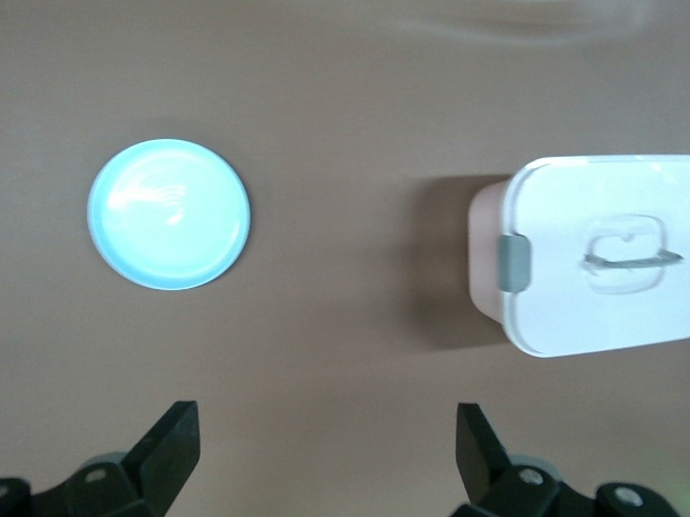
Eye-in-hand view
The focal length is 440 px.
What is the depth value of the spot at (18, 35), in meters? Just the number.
0.510
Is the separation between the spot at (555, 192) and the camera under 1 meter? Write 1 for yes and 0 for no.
1
